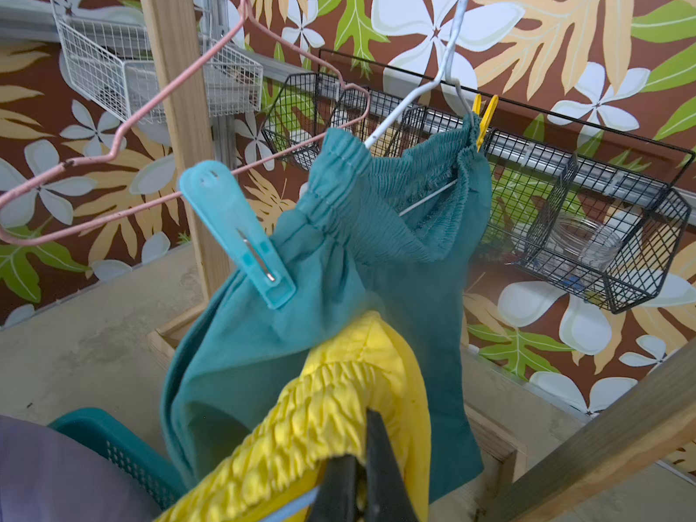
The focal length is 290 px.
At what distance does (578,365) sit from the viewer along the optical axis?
0.541m

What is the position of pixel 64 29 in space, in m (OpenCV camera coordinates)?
(-0.405, -0.308, 0.437)

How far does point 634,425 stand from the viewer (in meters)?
0.203

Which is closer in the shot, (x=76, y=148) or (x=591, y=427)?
(x=591, y=427)

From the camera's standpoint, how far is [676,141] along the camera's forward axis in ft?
1.174

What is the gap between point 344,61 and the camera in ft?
1.756

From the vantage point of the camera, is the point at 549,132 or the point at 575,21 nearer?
the point at 575,21

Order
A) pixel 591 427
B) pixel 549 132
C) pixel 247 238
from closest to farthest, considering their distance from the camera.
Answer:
pixel 247 238 < pixel 591 427 < pixel 549 132

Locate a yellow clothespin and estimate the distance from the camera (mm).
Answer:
(485, 118), 309 mm

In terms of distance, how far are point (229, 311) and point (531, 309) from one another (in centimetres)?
59.1

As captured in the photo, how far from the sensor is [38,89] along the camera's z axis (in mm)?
471

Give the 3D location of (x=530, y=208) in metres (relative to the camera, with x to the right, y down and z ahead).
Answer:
(0.296, -0.080, 0.467)

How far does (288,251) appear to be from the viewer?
11.7 centimetres

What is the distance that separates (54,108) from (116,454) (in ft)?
1.666

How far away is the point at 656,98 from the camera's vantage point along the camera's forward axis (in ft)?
1.153

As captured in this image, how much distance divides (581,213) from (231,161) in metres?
0.781

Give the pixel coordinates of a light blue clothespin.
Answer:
[235, 234]

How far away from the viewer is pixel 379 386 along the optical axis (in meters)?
0.106

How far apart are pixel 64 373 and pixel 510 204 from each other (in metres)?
0.751
